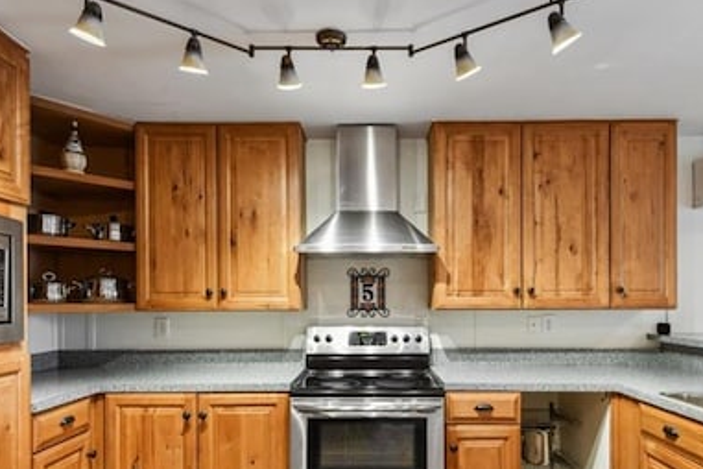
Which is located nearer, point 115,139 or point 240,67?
point 240,67

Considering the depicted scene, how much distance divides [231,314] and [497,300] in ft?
5.45

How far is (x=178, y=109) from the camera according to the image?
292 centimetres

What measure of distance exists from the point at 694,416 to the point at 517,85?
5.45 ft

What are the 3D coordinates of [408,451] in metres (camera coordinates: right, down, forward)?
(0.29, 1.08, 2.42)

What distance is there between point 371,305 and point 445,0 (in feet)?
6.16

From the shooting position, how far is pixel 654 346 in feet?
10.2

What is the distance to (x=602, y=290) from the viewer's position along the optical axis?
114 inches

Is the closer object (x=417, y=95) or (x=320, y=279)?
(x=417, y=95)

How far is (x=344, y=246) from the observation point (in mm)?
2833

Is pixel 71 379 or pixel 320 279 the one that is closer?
pixel 71 379

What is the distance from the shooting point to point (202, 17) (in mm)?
2005

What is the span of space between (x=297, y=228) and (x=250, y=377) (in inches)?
35.5

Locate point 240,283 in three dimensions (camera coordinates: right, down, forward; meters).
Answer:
(-0.64, 0.30, 3.00)

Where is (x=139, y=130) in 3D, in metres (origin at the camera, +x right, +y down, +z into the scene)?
(-1.22, -0.58, 3.11)

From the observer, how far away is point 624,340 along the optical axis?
3.16 m

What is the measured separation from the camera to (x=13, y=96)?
2233mm

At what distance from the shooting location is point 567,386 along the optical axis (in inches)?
97.1

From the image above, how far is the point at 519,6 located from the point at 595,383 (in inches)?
69.4

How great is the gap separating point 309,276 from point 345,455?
121cm

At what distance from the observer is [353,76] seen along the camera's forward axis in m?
2.47
